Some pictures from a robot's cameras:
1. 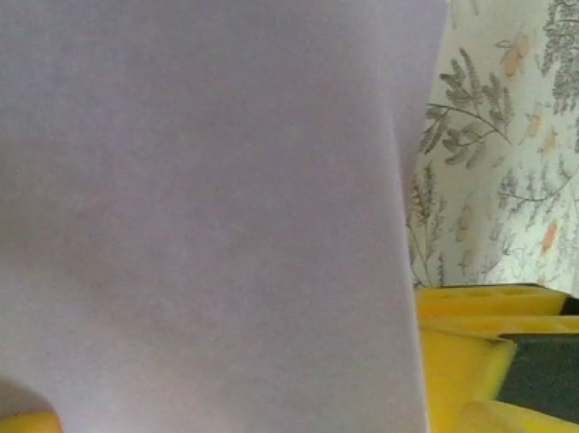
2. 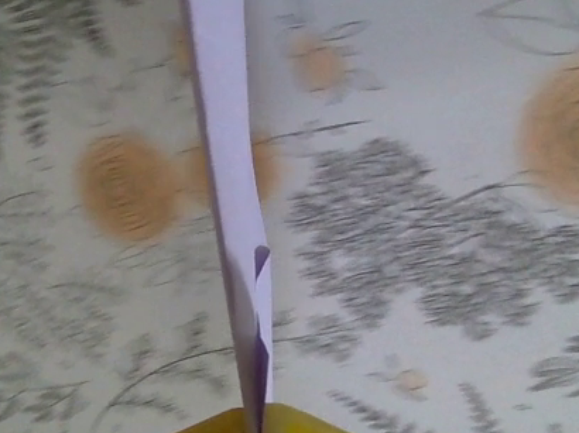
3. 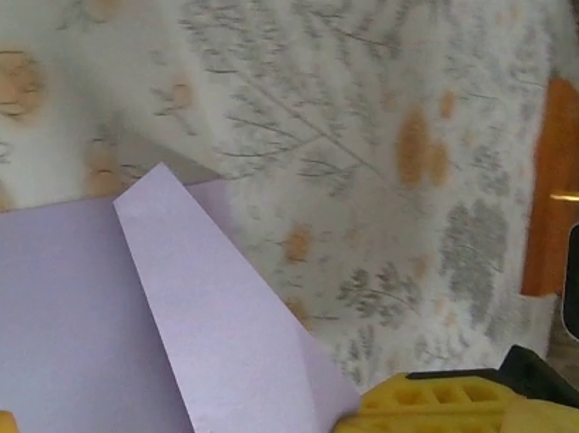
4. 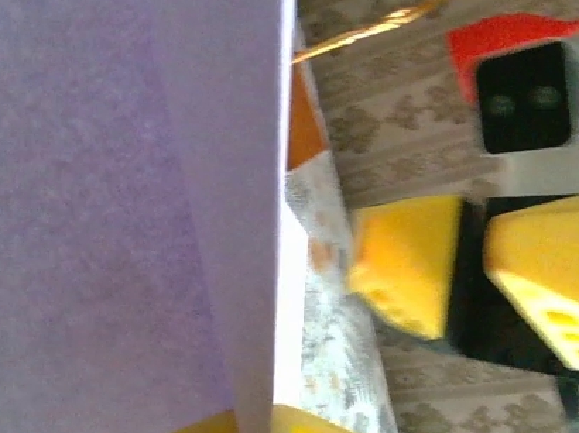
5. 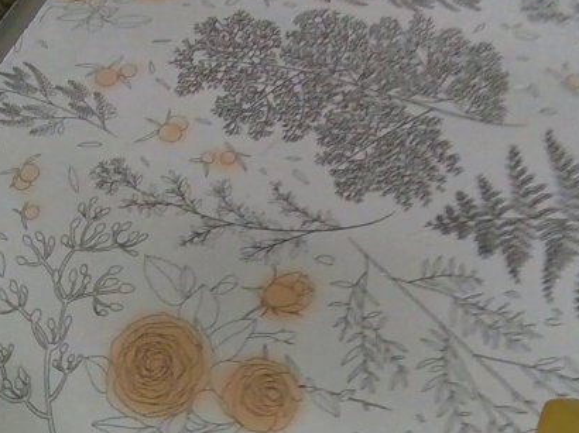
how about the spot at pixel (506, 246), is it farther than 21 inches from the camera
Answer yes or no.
No
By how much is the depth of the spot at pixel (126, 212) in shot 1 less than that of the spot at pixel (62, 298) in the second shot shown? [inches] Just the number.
4.9
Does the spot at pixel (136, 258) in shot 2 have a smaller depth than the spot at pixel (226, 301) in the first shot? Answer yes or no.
No
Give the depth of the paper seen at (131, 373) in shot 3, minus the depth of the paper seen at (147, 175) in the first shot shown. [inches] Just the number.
3.4
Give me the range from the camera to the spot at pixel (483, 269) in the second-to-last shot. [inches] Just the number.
9.1
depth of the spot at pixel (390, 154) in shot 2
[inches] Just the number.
6.5
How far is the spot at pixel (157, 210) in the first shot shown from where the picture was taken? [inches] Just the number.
3.6
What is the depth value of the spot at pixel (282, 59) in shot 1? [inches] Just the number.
3.9
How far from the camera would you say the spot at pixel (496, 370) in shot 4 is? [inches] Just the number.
28.4
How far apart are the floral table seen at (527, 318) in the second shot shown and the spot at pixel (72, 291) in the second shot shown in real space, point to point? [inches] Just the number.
6.4
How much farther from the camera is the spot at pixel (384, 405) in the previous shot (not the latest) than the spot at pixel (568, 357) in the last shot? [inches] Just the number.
19.2
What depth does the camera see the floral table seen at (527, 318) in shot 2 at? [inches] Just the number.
6.5
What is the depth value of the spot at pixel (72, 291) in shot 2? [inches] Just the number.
8.3
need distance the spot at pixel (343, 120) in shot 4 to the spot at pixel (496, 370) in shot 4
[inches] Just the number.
15.3
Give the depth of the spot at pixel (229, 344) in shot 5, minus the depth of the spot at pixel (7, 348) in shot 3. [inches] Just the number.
2.7
